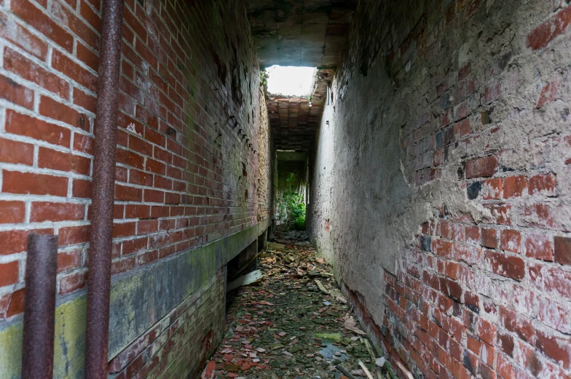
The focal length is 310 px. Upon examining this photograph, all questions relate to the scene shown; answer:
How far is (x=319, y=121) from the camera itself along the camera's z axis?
9984mm

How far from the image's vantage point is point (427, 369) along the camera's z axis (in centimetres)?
210

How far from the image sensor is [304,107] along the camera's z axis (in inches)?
368

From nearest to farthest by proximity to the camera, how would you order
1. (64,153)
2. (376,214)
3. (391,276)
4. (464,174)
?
(64,153) < (464,174) < (391,276) < (376,214)

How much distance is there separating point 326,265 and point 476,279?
5962 millimetres

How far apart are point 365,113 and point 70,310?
361 centimetres

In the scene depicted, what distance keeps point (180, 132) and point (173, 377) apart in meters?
1.75

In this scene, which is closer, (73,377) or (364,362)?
(73,377)

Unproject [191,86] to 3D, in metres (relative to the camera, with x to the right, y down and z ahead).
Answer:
(-0.74, -0.82, 2.45)

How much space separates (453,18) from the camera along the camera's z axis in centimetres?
192

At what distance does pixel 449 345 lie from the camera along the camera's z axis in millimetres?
1846

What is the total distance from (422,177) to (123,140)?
77.2 inches

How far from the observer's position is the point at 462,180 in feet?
5.86

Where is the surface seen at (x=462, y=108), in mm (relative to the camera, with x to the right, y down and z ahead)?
(1025, -472, 1790)

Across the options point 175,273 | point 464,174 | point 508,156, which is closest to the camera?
point 508,156

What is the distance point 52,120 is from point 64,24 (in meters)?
0.36

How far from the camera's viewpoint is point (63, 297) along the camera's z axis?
113cm

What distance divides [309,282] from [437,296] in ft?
14.5

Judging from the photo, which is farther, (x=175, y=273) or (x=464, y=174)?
(x=175, y=273)

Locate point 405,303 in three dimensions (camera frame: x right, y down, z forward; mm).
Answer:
(966, 922, 2496)

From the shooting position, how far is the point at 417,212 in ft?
7.63

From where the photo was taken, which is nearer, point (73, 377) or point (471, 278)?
point (73, 377)

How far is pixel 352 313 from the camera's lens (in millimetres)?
4320
